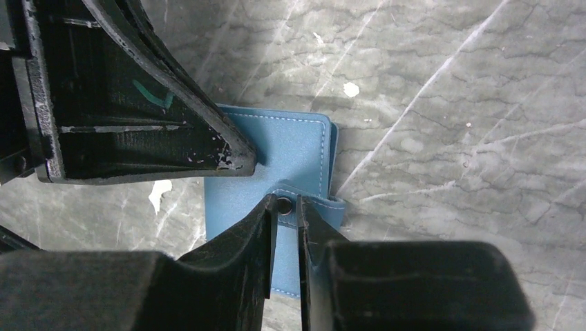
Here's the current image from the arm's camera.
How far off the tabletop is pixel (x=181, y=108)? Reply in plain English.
Pixel (x=181, y=108) is 1.8 inches above the tabletop.

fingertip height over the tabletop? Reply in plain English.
The fingertips are 1.0 inches off the tabletop.

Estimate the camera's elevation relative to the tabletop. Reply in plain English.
The camera is 5.9 inches above the tabletop.

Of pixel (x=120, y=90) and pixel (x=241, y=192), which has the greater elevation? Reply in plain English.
Of pixel (x=120, y=90) and pixel (x=241, y=192), pixel (x=120, y=90) is higher.

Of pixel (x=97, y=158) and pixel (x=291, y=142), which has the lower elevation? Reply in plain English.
Of pixel (x=97, y=158) and pixel (x=291, y=142), pixel (x=291, y=142) is lower.

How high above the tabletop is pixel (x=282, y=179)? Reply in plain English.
Relative to the tabletop, the height of pixel (x=282, y=179) is 0.7 inches.

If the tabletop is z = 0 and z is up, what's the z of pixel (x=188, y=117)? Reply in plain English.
Measured up from the tabletop, pixel (x=188, y=117) is at 1.7 inches.

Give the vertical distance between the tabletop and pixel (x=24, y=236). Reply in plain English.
Pixel (x=24, y=236) is 0.0 inches above the tabletop.

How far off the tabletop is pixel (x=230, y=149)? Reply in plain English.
Pixel (x=230, y=149) is 1.3 inches above the tabletop.

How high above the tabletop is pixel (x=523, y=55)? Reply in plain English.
Pixel (x=523, y=55) is 0.0 inches above the tabletop.

